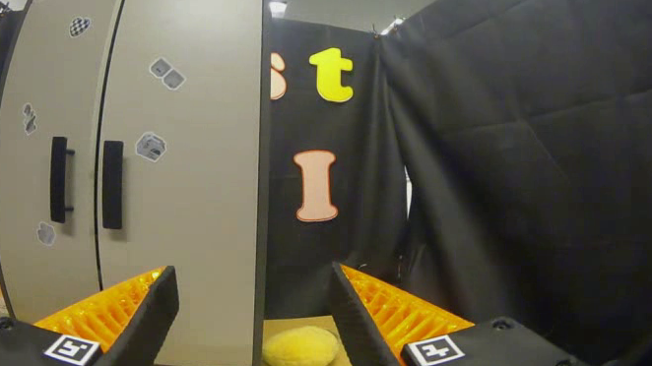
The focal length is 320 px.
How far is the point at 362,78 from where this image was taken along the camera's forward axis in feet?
4.491

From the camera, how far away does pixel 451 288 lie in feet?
3.317

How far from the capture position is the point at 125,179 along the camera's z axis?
445 millimetres

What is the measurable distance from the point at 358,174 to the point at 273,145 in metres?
0.394

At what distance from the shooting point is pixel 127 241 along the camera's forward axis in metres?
0.450

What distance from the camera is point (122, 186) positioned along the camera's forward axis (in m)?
0.442

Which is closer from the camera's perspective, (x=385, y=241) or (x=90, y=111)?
(x=90, y=111)

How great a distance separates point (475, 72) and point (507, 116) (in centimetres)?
21.5

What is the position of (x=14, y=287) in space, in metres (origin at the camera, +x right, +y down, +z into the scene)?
(-0.619, 0.301, 0.379)

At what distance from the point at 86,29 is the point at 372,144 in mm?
1172

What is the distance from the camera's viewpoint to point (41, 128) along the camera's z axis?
400mm

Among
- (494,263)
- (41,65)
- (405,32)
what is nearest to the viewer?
(41,65)

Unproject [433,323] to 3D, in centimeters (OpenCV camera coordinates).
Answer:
(4.4, 6.1, 10.5)

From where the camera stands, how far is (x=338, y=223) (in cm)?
132.9

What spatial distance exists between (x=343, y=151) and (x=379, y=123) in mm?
223

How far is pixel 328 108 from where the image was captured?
1308mm

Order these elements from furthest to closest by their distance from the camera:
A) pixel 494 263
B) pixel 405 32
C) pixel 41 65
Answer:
pixel 405 32 > pixel 494 263 > pixel 41 65

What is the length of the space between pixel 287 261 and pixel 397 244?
0.464m

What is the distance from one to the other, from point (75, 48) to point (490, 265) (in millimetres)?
1264

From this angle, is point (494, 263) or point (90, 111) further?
point (494, 263)

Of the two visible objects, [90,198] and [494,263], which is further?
[494,263]

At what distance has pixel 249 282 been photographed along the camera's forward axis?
51.1cm

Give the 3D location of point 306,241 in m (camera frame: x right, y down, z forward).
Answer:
(-0.071, 0.276, 1.283)
